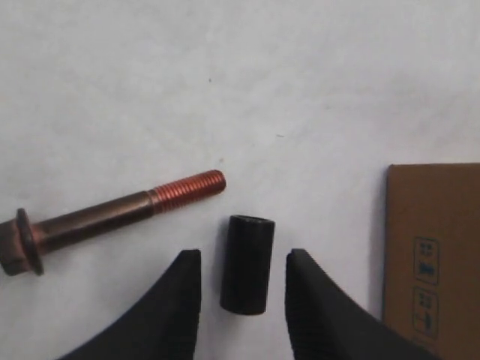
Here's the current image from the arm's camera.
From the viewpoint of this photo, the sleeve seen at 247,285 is 133 mm away.
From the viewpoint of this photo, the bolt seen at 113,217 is 120 mm away.
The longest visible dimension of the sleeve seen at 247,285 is 35 mm.
